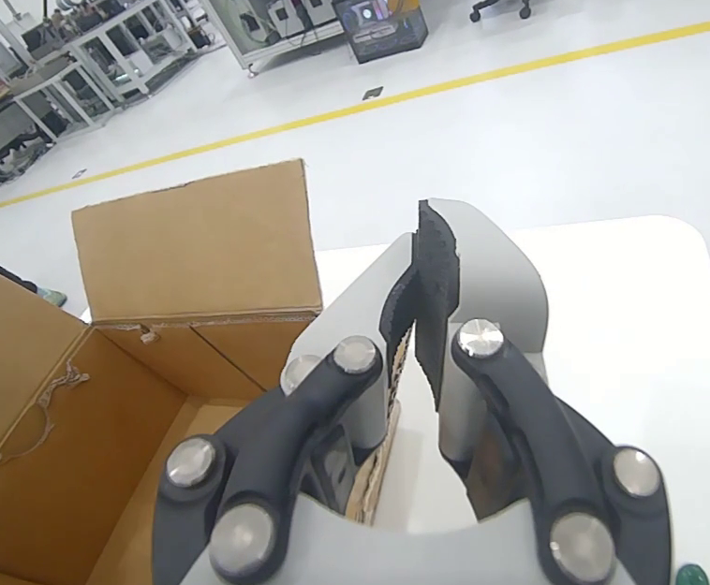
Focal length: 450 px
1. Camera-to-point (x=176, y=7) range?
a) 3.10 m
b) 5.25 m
b) 5.25 m
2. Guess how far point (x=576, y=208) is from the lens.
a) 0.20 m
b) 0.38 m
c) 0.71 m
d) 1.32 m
d) 1.32 m
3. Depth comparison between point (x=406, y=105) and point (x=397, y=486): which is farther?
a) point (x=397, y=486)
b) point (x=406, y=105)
b) point (x=406, y=105)
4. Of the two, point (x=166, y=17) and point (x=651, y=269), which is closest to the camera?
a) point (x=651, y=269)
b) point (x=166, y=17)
a) point (x=651, y=269)
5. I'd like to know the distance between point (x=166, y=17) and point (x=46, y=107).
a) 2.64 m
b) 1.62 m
b) 1.62 m
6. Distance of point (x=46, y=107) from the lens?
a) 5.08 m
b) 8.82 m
a) 5.08 m
